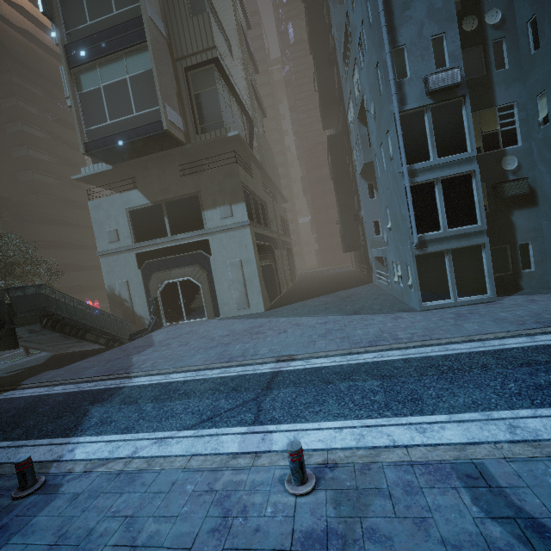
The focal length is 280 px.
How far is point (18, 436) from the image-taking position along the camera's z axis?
23.5 feet

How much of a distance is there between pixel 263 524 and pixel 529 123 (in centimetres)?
1729

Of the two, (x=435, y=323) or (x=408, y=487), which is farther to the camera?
(x=435, y=323)

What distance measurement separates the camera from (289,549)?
318 centimetres

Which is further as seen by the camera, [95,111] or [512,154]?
[95,111]

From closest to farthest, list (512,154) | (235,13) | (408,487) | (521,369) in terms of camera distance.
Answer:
(408,487) < (521,369) < (512,154) < (235,13)

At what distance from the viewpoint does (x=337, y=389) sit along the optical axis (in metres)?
6.66

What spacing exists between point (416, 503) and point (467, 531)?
549 mm

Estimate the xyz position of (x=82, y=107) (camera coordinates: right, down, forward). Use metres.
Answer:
(-12.22, -10.64, 17.42)

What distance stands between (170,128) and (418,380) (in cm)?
1793

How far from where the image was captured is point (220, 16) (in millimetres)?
20984

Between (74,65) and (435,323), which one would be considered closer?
(435,323)

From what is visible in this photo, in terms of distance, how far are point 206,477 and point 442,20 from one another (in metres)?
17.0

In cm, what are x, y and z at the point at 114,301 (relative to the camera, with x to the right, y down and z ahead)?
(-1225, 200, 2102)

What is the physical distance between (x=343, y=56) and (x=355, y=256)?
21.8 metres

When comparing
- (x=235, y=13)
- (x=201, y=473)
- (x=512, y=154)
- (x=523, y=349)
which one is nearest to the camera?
(x=201, y=473)

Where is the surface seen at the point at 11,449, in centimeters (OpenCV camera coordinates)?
(-626, 414, 654)

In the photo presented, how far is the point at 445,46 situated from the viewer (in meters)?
11.2

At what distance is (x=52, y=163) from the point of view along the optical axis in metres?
36.8

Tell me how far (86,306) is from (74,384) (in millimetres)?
5155

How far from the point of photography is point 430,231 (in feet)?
39.1

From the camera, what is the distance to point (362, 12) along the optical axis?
43.2 ft

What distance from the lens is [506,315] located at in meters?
9.62
